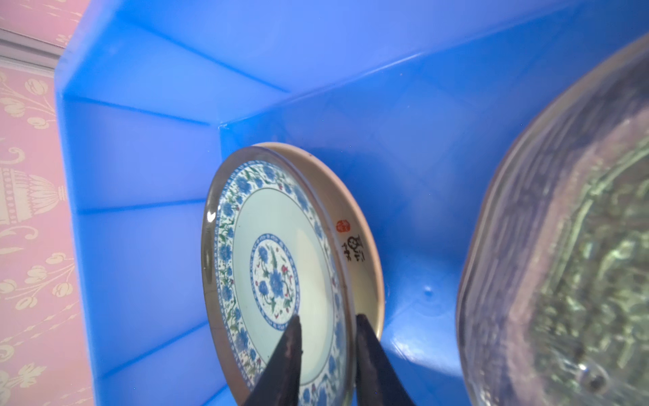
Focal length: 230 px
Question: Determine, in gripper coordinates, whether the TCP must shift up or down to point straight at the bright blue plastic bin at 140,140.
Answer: up

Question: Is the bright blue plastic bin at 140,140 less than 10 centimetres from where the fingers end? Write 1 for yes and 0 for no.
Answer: 0

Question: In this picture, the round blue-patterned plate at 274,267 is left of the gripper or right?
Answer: left

